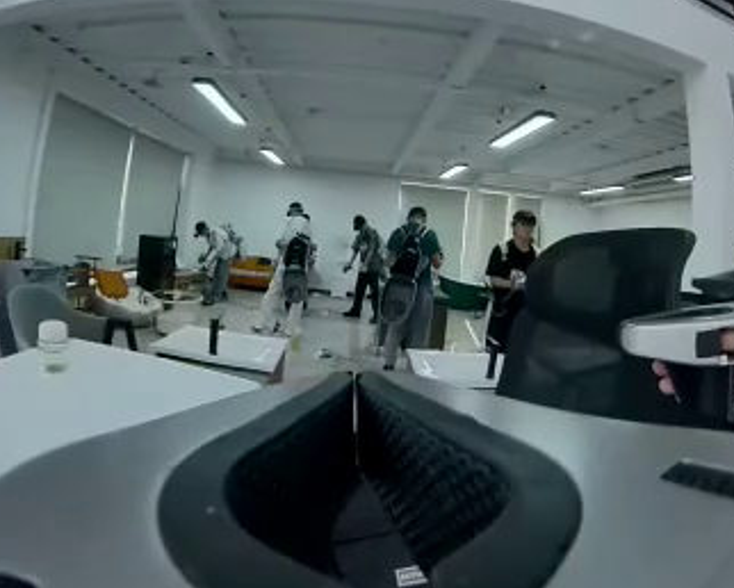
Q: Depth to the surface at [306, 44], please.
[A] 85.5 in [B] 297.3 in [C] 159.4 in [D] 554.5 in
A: [A]
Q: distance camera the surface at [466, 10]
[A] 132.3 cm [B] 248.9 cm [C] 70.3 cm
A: [A]
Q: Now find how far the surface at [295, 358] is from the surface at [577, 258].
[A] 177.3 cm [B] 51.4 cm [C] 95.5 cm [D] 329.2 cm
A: [D]
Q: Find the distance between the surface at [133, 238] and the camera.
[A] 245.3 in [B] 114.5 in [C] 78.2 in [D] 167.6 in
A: [D]
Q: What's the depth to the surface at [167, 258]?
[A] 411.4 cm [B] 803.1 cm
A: [A]
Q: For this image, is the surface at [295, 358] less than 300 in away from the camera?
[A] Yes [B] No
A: [A]
